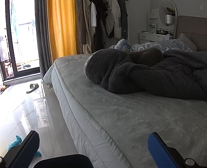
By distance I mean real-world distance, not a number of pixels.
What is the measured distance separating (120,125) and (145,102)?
0.18m

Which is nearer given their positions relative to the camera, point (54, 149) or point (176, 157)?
point (176, 157)

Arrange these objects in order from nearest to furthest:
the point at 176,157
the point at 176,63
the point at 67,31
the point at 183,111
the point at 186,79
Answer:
1. the point at 176,157
2. the point at 183,111
3. the point at 186,79
4. the point at 176,63
5. the point at 67,31

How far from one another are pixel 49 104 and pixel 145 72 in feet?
3.60

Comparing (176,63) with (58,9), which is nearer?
(176,63)

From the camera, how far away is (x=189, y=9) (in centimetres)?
174.6

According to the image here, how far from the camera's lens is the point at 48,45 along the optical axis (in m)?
1.82

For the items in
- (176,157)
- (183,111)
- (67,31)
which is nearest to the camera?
(176,157)

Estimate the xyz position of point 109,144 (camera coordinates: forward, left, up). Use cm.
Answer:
(30.8, -1.5, -14.7)

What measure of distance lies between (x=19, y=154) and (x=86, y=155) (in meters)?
0.43

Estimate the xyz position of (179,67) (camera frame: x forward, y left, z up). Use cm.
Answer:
(60.8, -38.8, 9.0)

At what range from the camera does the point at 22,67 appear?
6.892 feet

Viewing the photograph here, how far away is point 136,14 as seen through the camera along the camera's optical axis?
244.1 cm

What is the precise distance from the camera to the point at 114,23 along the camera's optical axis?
6.798ft

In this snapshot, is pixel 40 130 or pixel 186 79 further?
pixel 40 130

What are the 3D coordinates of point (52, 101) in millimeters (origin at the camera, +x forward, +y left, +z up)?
(1378, 544, -182)

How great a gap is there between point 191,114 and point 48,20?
6.468 feet

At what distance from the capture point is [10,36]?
5.782ft

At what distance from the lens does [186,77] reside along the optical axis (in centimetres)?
53.6

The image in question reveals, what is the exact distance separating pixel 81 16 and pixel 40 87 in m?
1.15

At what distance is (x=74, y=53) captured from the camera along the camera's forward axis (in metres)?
2.09

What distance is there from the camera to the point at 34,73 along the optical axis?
2130 mm

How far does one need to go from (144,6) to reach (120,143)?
9.539ft
